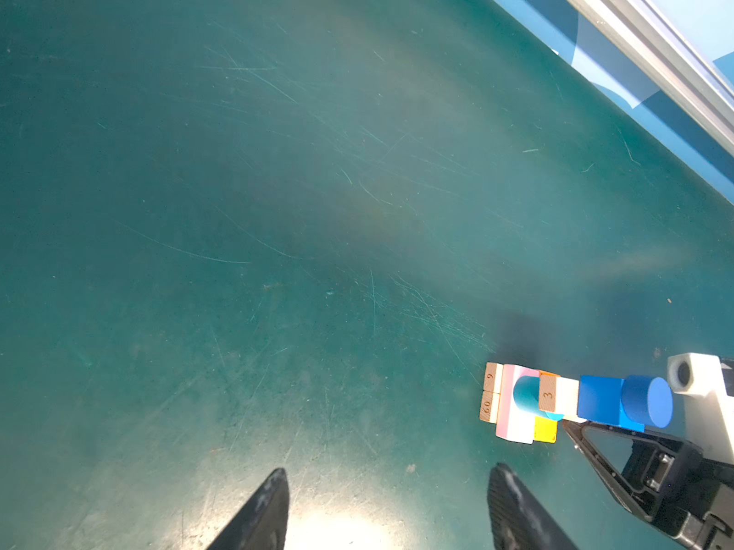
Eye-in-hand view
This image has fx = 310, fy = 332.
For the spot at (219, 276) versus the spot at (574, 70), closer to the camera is the spot at (219, 276).
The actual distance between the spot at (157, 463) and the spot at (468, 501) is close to 241 mm.
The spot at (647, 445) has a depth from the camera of 218 mm.
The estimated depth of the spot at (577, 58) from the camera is 373 mm.
